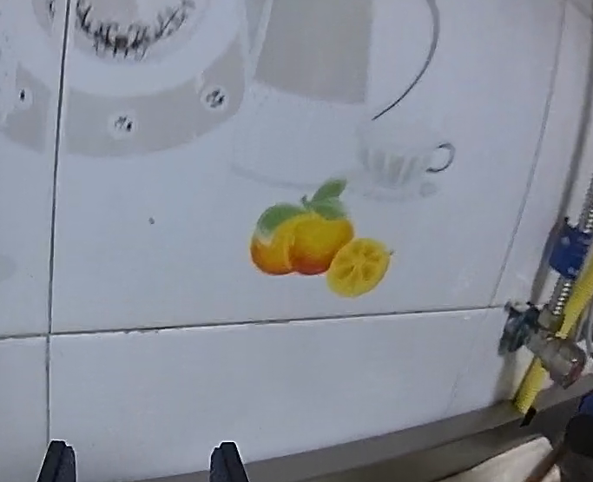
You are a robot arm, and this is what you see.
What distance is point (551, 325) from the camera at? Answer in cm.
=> approximately 41.4 centimeters
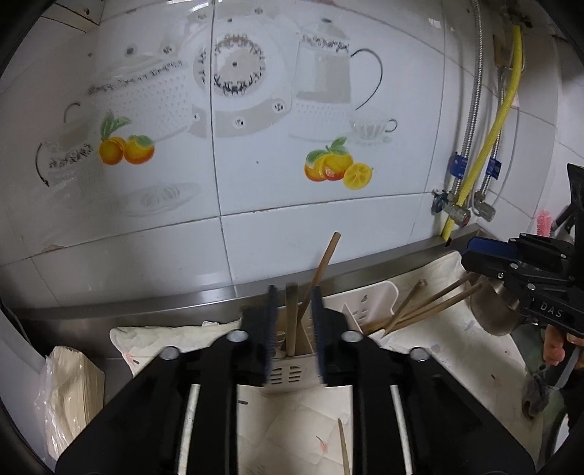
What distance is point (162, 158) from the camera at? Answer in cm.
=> approximately 18.7 centimeters
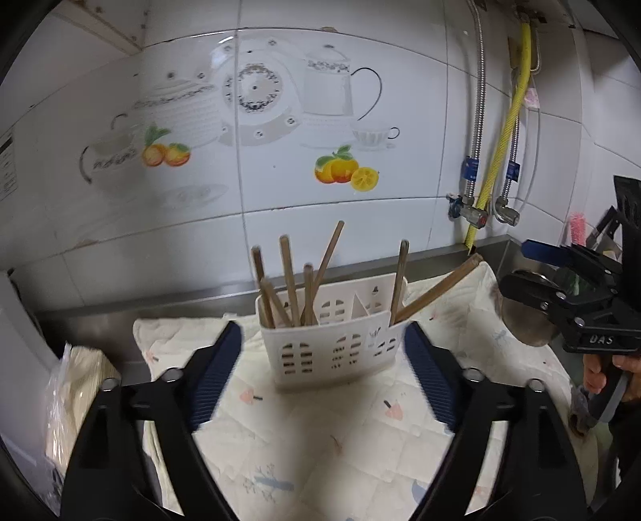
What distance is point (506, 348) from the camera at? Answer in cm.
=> approximately 35.8 centimeters
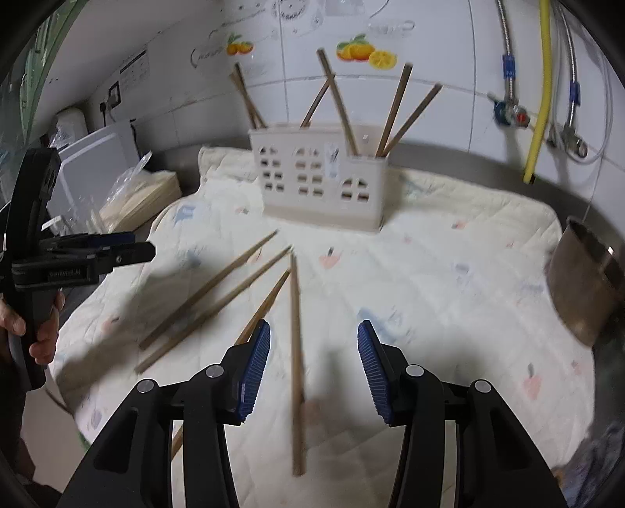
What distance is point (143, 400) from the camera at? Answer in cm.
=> approximately 5.4 centimeters
